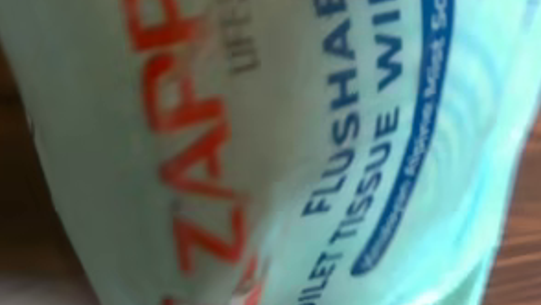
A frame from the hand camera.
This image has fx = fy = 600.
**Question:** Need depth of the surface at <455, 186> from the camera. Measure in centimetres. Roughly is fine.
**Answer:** About 11 centimetres.

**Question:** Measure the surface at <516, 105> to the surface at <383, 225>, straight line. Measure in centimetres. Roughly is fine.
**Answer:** Roughly 3 centimetres.

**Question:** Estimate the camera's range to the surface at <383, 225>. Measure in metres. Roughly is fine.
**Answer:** I'd estimate 0.10 metres.

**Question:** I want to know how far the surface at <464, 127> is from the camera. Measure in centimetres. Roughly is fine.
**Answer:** Its depth is about 11 centimetres.

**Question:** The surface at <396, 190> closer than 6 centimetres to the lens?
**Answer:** No.

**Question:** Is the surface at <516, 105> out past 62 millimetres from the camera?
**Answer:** Yes.

